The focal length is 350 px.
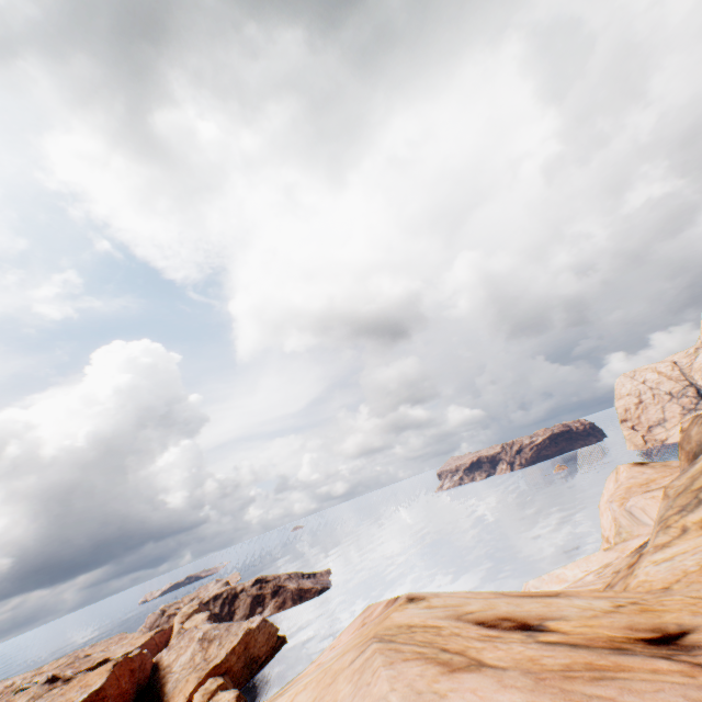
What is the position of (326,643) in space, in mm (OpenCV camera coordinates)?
(-4689, 55538, 66688)

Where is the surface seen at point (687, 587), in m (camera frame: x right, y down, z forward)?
(5.81, 4.09, 6.07)

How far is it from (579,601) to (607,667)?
3.30m

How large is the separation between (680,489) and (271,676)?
254ft

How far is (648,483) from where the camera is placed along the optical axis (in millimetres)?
23766

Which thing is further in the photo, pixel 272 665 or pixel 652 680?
pixel 272 665

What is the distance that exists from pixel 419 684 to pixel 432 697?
0.24 metres

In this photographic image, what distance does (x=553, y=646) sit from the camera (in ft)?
12.9

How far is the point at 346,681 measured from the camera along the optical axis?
3865mm

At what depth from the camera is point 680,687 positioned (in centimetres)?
289

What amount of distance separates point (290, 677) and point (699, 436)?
239ft

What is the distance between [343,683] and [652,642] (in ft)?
11.4

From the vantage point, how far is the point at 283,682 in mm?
58000

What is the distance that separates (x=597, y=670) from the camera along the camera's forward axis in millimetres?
3252

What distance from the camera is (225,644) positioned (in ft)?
219

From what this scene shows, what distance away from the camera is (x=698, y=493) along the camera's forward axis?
388 inches

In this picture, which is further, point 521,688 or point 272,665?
point 272,665

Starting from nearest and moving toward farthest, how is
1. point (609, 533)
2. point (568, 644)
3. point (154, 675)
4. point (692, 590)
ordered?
point (568, 644), point (692, 590), point (609, 533), point (154, 675)

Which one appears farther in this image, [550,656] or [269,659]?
[269,659]

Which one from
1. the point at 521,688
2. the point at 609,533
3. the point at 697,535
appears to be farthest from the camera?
the point at 609,533

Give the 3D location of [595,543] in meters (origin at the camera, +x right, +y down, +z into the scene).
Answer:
(46.41, 36.61, 66.75)

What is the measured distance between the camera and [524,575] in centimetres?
6438

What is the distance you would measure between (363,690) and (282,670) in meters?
80.6
